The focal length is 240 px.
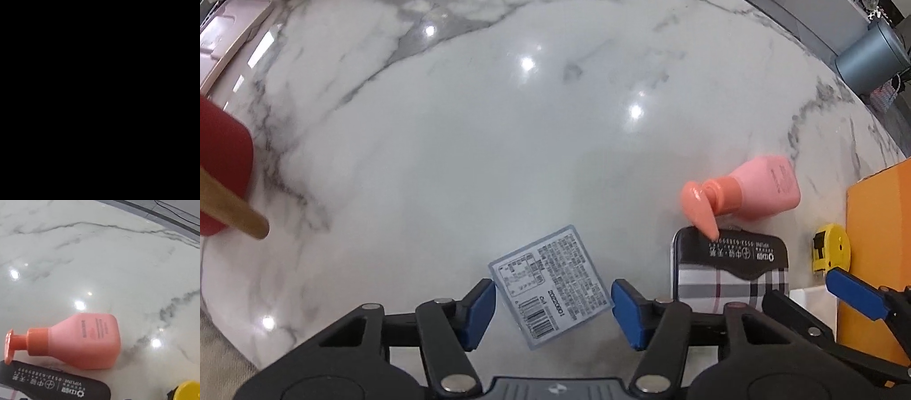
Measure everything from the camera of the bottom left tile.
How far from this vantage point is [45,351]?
20.8cm

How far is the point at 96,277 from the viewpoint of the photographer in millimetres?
318

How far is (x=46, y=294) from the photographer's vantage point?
0.287 metres

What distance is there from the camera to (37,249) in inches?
13.50

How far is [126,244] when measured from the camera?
0.380 meters

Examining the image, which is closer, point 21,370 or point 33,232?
point 21,370

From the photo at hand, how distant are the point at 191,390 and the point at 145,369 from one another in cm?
5.3

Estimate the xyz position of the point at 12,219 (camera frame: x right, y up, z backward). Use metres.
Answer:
(-0.149, 0.148, -0.395)

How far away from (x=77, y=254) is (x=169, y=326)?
0.161 metres

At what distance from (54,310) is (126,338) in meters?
0.087

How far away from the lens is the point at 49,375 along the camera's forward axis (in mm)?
197

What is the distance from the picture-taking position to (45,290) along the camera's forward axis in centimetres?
29.1

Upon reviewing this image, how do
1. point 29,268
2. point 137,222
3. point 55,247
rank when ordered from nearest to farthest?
point 29,268
point 55,247
point 137,222

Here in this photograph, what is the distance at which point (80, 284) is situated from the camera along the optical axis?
0.306 metres

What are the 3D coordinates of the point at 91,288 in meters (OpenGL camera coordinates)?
(-0.010, 0.014, -0.304)

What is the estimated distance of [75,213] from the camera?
42.9cm

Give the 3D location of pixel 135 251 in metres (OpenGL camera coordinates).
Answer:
(0.055, 0.076, -0.371)

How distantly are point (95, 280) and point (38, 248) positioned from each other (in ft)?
0.332

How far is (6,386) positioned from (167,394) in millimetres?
152

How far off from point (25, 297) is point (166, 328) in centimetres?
17.0

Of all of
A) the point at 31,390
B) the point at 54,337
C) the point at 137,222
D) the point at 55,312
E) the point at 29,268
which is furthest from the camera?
the point at 137,222

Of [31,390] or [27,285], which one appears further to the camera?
[27,285]
